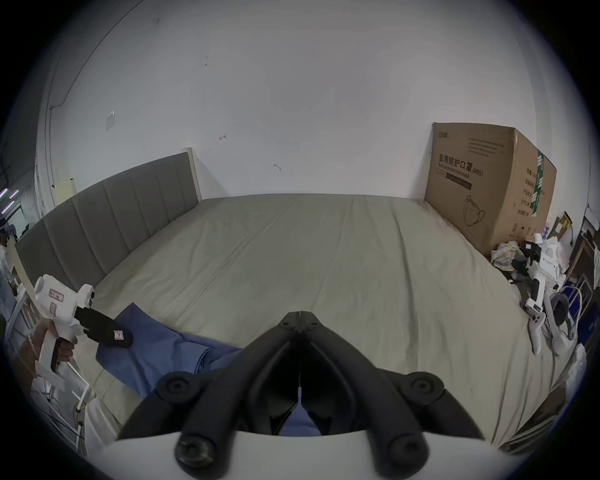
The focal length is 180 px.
> Tell me the distance from the viewpoint to the point at x=255, y=208.
Maybe 33.2 inches.
> Tell me the distance from the viewpoint to the point at x=342, y=214.
Maybe 28.6 inches.
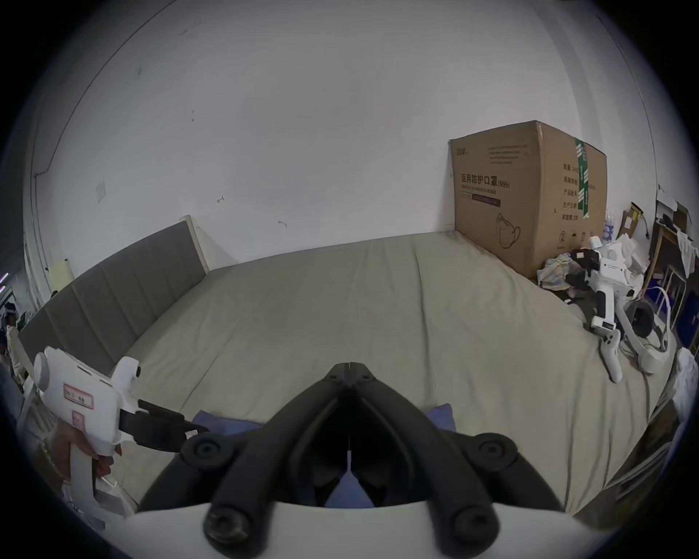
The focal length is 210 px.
> Tell me the distance from the viewpoint to the point at x=267, y=339.
Maybe 18.4 inches.
> Tell me the distance from the viewpoint to the point at x=192, y=265.
Maybe 37.7 inches.
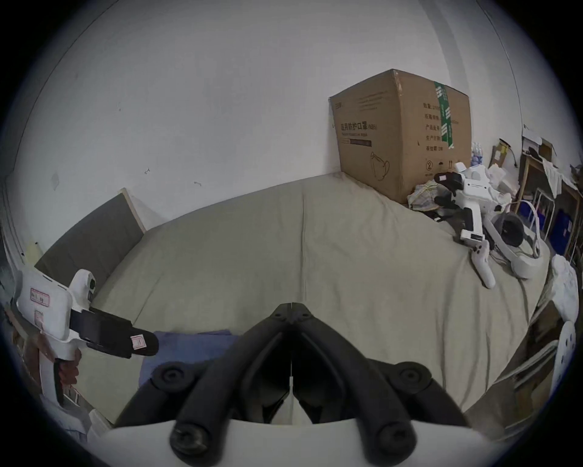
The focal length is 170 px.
> Tell me the distance from the viewpoint to the point at x=198, y=255.
Maybe 21.0 inches.
> Tell me the distance from the viewpoint to the point at x=246, y=328.
Maybe 11.3 inches.
